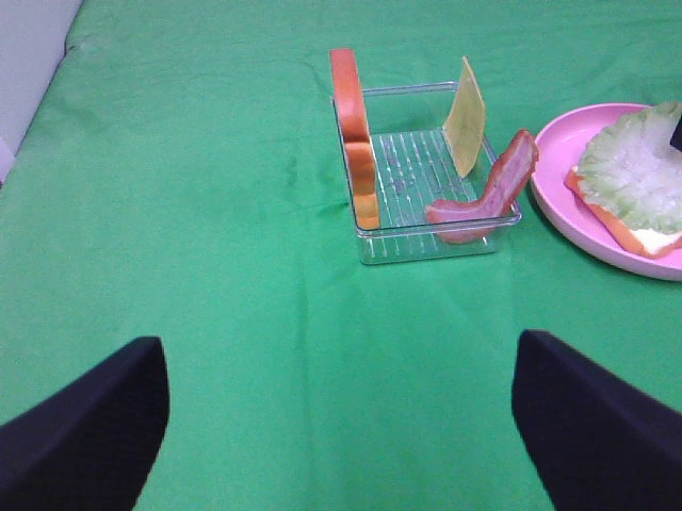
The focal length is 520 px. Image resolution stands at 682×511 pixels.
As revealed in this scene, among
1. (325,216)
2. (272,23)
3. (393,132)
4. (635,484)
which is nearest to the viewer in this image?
(635,484)

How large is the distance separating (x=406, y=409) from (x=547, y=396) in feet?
0.901

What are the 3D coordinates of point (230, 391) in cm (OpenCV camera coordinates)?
(-7.7, 11.3, 37.4)

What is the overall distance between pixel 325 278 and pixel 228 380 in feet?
0.368

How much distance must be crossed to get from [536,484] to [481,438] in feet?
0.135

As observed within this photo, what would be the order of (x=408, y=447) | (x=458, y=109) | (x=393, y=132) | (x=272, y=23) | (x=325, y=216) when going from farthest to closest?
(x=272, y=23) > (x=393, y=132) > (x=458, y=109) > (x=325, y=216) > (x=408, y=447)

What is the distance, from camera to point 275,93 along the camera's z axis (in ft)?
1.992

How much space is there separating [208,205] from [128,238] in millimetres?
75

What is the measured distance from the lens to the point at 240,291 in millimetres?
430

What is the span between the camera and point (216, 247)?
46.0cm

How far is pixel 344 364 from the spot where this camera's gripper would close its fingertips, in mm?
273

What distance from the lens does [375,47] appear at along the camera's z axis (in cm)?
66.9

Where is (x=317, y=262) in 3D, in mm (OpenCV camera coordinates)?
(-19, 26, 447)

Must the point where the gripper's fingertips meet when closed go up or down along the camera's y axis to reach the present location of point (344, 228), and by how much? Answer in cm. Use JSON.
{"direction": "up", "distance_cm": 3.5}

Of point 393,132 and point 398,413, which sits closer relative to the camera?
point 398,413

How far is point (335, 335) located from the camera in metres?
0.402

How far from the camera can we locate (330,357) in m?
0.390

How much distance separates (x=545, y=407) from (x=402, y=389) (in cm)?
27.8

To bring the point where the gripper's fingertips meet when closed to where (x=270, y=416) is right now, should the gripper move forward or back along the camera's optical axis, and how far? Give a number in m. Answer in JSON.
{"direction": "forward", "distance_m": 0.241}

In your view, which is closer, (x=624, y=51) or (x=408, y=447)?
(x=408, y=447)

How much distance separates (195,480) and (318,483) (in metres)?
0.078

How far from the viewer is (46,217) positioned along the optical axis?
484 mm

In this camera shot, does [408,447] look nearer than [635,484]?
No

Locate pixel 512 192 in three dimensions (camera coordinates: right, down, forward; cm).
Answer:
(13.8, -3.2, 42.2)

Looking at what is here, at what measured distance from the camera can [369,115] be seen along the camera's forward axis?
55.4cm

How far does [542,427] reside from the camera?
0.352ft

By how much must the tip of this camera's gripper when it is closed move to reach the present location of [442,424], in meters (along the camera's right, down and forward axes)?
(0.070, 0.098, 0.237)
